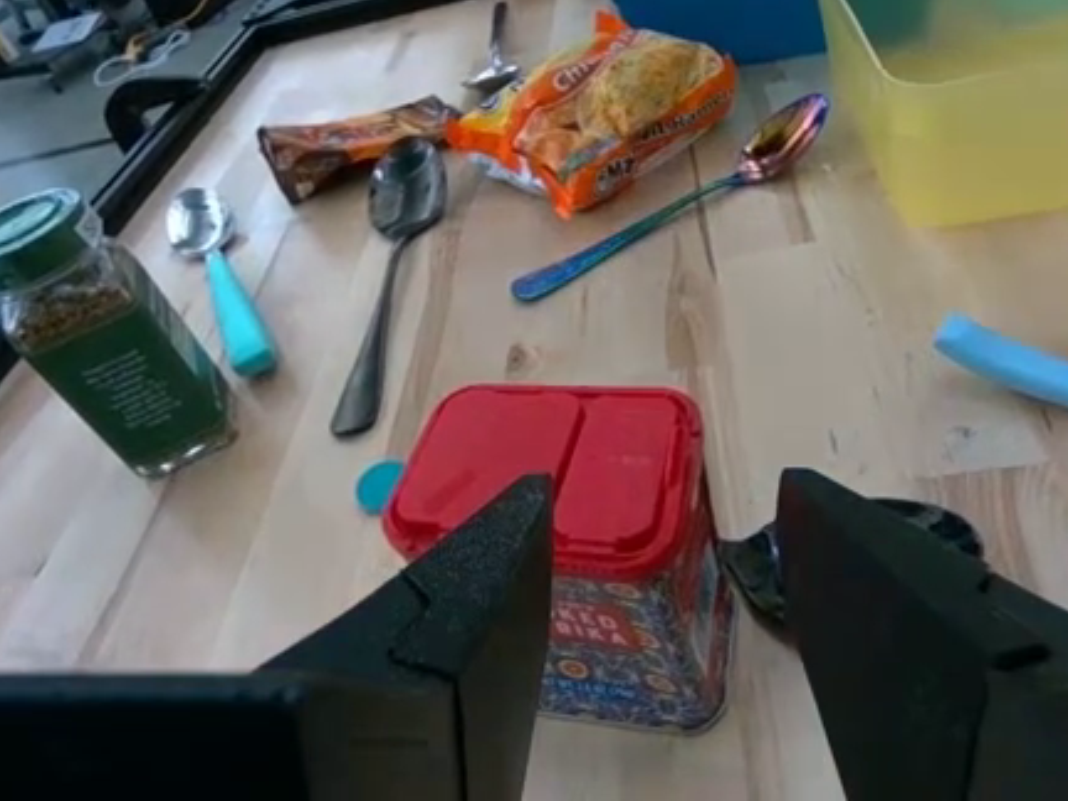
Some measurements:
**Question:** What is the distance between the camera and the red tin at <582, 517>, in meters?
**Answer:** 0.157 m

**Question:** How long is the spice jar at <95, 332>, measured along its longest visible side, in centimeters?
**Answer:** 11.1 cm

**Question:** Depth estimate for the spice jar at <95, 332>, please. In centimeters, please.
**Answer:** 27.8 cm

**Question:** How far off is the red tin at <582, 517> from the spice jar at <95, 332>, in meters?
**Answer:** 0.214 m

